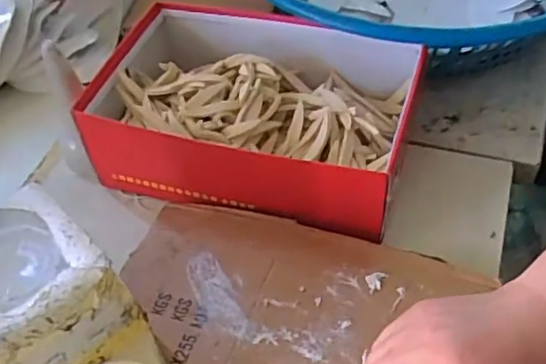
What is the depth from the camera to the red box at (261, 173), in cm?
63.7
